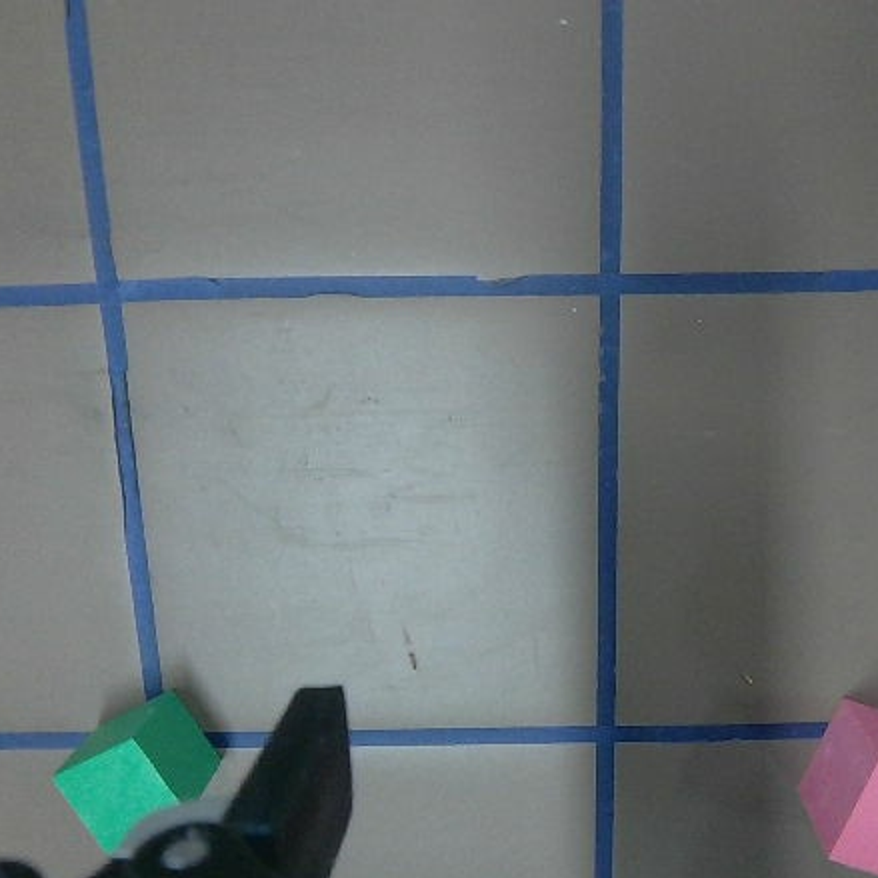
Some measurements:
fingertip plane to the pink cube at (853,789): 10.6 inches
sideways and up-down fingertip shift to the pink cube at (853,789): 4.9 inches right / 6.8 inches down
the green cube at (151,759) L/R of the gripper: Left
the green cube at (151,759) offset from the jaw tips along pointing direction: 10.3 inches
